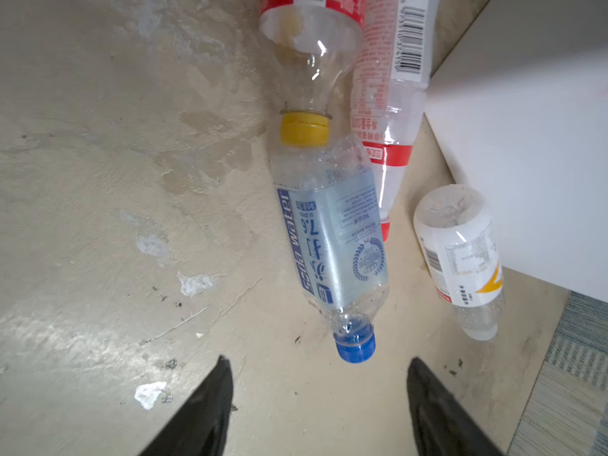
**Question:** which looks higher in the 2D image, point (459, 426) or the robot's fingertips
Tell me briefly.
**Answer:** The robot's fingertips are higher in the 2D image.

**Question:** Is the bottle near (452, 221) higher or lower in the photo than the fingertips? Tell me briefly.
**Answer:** The bottle near (452, 221) is higher in the photo.

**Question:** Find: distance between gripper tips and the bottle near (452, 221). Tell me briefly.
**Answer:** About 8 inches.

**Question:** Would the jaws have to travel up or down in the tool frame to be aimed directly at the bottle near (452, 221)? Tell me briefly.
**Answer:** You'd move down.

